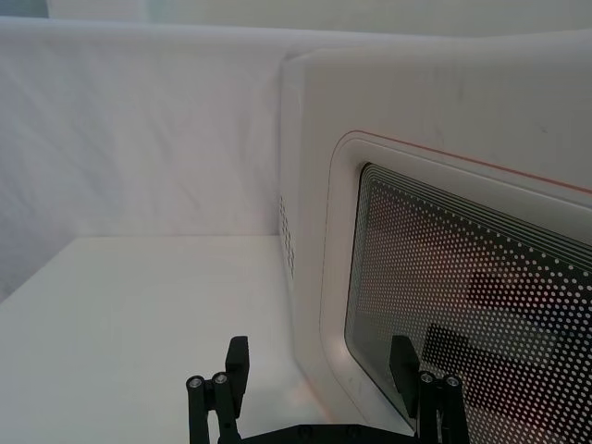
Where along the depth axis is the microwave door near 444,278, counting from the camera?
(a) 0.385 meters (b) 0.591 meters (c) 0.163 meters (d) 0.251 meters
-> c
In the actual world, the spot at 89,220 is how far from the microwave door near 444,278?
(a) 0.544 meters (b) 0.381 meters (c) 1.108 meters (d) 0.776 meters
-> a
Is the spot at 89,220 or is the spot at 54,324 the farther one from the camera?
(a) the spot at 54,324 (b) the spot at 89,220
-> b
Give me the depth of the spot at 108,266.
(a) 1.636 meters (b) 0.478 meters (c) 0.885 meters
-> b
Judging from the image, how far is the spot at 108,266 from the spot at 223,369?
(a) 0.173 meters (b) 0.341 meters (c) 0.243 meters
-> c
Which has the lower depth value, the spot at 223,369 or the spot at 49,94?
(a) the spot at 49,94 (b) the spot at 223,369
-> b
am i right that the spot at 457,302 is further from camera than the spot at 33,416
(a) Yes (b) No
-> b
